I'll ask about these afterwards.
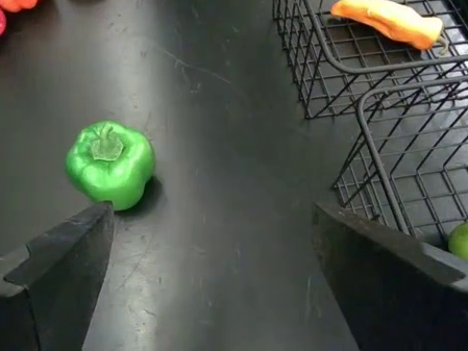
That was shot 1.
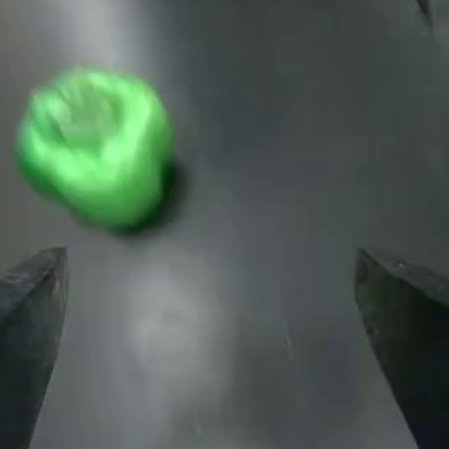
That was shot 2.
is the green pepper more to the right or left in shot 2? left
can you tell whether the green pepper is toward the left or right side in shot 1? left
